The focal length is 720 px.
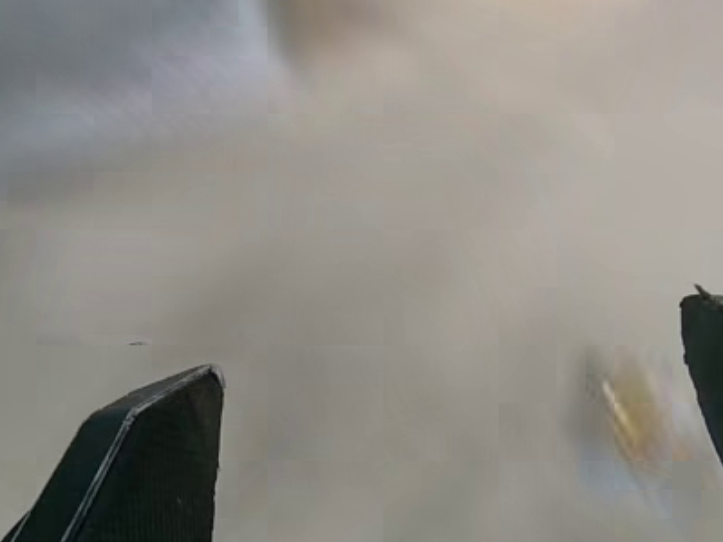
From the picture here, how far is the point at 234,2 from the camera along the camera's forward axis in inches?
11.92

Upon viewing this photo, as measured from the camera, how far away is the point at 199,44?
1.014ft

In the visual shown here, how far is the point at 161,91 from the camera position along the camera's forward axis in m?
0.317

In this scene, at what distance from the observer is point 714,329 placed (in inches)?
3.60

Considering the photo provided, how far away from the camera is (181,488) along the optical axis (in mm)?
83

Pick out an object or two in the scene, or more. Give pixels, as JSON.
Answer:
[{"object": "gold coin", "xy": [629, 407]}]

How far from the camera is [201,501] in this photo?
9.0 centimetres

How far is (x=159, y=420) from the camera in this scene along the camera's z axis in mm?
81

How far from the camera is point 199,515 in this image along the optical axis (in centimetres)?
8.8
